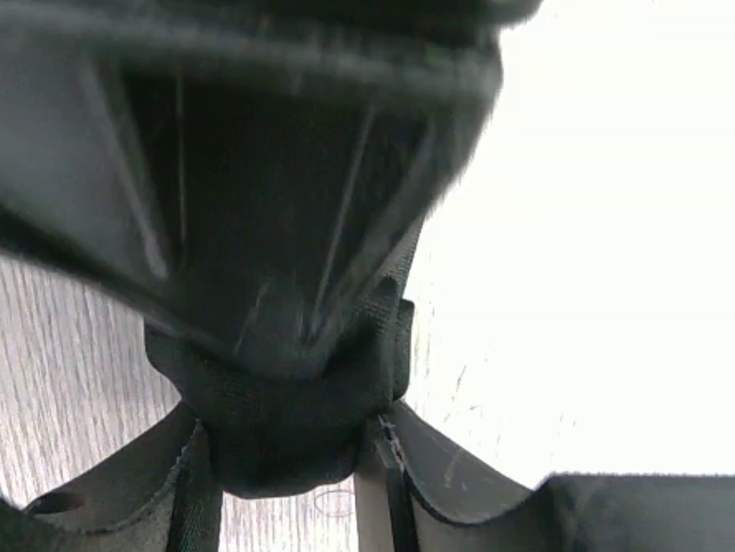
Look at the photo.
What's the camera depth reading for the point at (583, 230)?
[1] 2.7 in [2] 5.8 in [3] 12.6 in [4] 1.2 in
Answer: 2
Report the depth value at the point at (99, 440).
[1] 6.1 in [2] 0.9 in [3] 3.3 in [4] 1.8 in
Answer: 1
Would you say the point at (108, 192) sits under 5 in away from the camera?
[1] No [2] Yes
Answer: 2
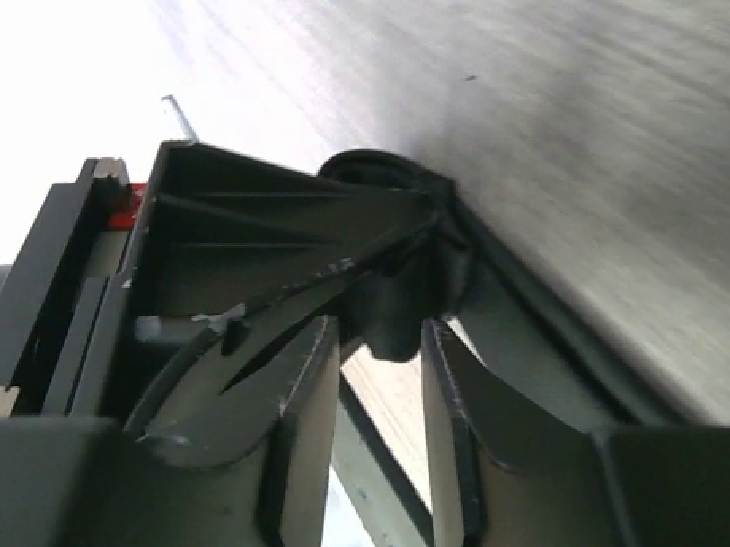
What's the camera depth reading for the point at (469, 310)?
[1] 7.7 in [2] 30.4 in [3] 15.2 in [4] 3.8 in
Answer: 1
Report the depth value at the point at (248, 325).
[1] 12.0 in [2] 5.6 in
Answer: 2
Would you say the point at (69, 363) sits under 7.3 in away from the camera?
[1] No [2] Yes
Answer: 2
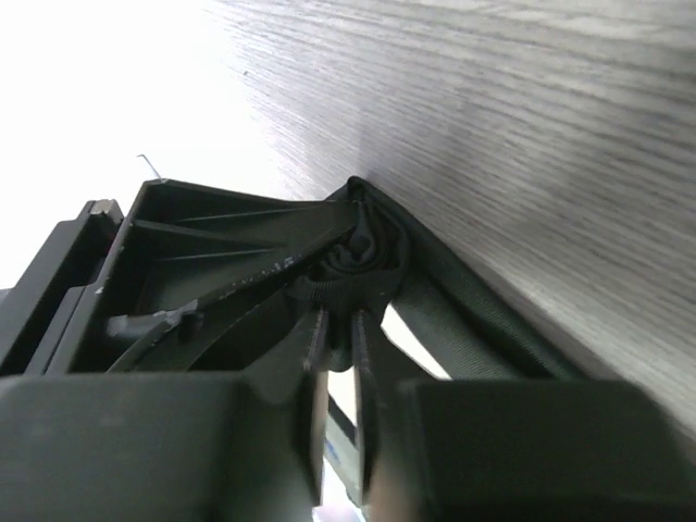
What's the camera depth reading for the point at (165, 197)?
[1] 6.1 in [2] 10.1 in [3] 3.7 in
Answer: 1
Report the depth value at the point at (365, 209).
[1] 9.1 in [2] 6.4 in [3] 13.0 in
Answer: 2
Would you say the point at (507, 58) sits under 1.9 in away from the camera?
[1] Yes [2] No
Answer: 2
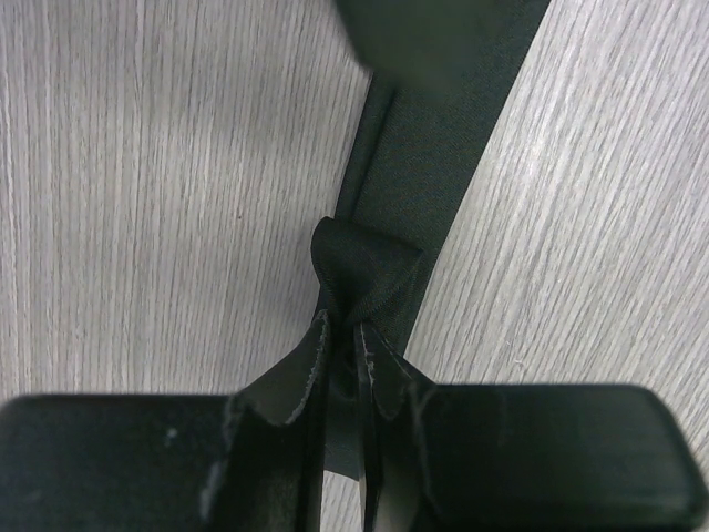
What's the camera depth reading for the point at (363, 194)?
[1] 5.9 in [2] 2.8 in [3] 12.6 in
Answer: 1
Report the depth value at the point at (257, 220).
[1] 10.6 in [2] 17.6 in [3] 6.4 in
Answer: 3
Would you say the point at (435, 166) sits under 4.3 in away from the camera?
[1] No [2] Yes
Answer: 1
